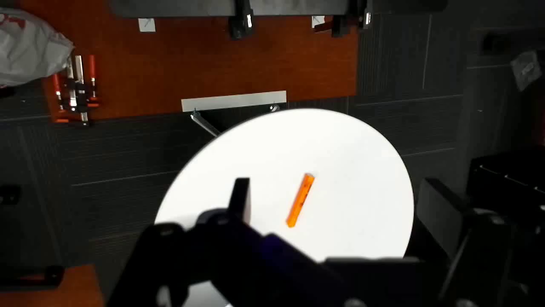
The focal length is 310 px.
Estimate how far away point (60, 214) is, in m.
1.236
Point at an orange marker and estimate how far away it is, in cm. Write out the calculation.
Position in the image: (309, 178)
Opposite edges: (289, 226), (310, 174)
Span in pixels = √((310 - 289)² + (226 - 174)²) = 56 px
Real span ≈ 11.4 cm
Distance from the camera = focal length × real span / span in pixels = 310 × 11.4 / 56 = 63.1 cm
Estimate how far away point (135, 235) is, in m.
1.340
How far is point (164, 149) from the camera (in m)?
1.266
